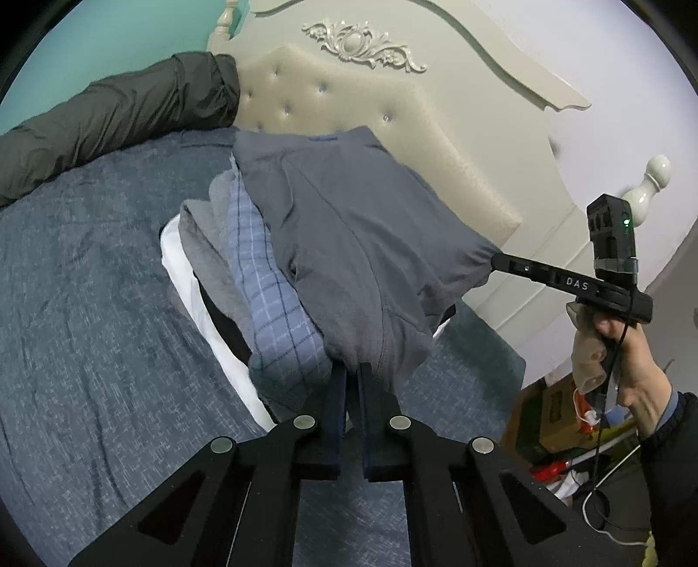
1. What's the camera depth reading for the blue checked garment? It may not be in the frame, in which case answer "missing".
11.7cm
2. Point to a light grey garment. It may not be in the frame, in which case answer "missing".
(x=210, y=257)
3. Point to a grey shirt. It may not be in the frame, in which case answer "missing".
(x=349, y=227)
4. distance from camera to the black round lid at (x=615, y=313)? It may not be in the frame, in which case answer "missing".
missing
